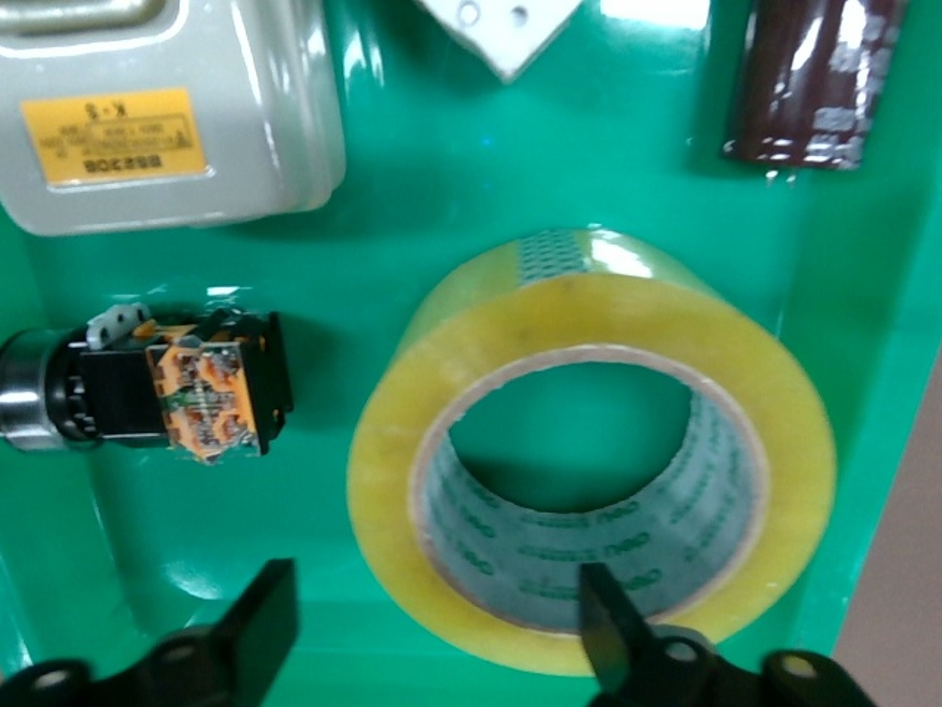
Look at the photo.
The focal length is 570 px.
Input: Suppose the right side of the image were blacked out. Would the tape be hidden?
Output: yes
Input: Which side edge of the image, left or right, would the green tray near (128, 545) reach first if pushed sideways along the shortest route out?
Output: left
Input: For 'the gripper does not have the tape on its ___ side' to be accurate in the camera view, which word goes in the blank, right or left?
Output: left
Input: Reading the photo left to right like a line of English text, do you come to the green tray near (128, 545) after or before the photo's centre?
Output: before
